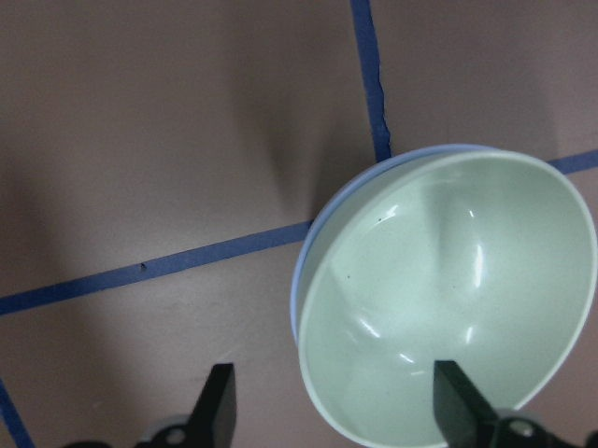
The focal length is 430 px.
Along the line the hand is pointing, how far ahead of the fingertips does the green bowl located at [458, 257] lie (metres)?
0.078
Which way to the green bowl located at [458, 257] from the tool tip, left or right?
right
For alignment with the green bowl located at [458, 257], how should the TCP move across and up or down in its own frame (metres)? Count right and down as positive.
(0.073, -0.031)
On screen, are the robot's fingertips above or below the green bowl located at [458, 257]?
below
